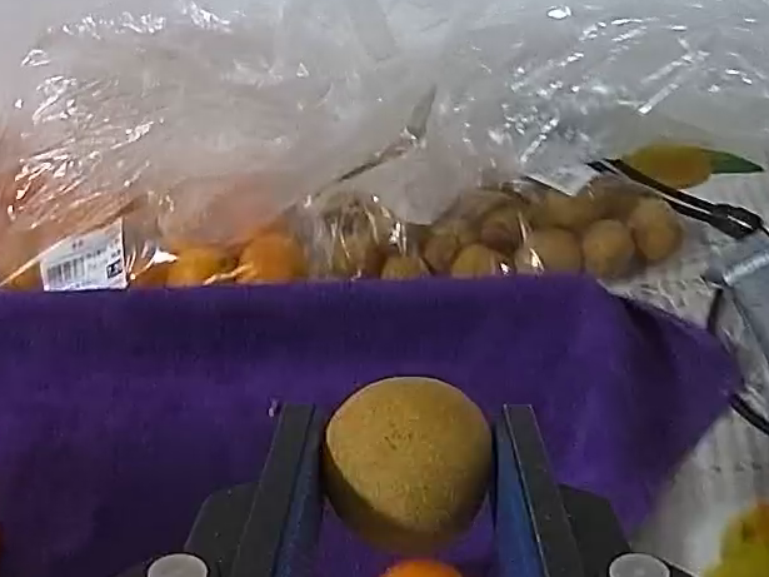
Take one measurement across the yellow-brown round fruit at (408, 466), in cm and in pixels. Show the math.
Actual size ≈ 2.7 cm
Endpoints: (408, 377), (408, 555)
Apparent size = 555 - 377 = 178 px
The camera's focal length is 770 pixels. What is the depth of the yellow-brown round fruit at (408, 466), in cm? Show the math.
Distance from the camera = focal length × actual size / apparent size = 770 × 2.7 / 178 = 11.7 cm
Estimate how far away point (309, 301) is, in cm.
29.9
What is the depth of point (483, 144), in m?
0.270
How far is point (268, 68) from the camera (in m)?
0.336
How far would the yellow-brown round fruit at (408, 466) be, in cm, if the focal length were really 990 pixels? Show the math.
Distance from the camera = focal length × actual size / apparent size = 990 × 2.7 / 178 = 15.0 cm
